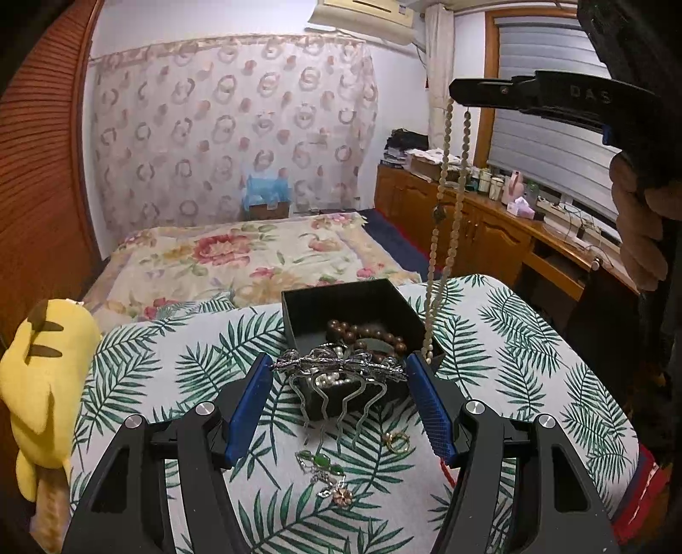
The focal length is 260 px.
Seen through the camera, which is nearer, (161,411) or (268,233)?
(161,411)

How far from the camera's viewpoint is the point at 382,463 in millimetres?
184

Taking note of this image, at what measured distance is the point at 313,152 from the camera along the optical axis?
1.866 metres

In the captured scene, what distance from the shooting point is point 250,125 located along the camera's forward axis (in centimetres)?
157.2

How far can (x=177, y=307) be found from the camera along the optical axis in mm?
683

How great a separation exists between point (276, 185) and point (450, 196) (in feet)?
4.154

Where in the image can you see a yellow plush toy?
[42,375]

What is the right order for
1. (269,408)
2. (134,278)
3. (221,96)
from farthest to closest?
1. (221,96)
2. (134,278)
3. (269,408)

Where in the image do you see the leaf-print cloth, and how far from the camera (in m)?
(171, 366), 0.237 m

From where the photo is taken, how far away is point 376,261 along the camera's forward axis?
1074 millimetres

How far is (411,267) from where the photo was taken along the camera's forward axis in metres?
1.055

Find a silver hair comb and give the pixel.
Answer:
[341, 370]

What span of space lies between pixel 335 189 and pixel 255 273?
4.643ft

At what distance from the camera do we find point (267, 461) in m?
0.177

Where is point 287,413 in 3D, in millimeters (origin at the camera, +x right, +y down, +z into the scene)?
(-49, 112, 218)

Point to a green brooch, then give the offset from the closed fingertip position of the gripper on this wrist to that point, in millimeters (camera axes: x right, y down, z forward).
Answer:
[322,462], offset (-15, 106, 50)

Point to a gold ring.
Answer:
(398, 440)

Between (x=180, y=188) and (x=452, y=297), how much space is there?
1.979 metres

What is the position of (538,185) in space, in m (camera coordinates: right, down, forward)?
(1.316, -0.692, 1.266)

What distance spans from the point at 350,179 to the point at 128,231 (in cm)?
190.3

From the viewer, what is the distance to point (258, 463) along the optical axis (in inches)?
6.83

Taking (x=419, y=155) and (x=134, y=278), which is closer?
(x=134, y=278)

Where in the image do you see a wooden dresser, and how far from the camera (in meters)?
(490, 226), 1.260 meters
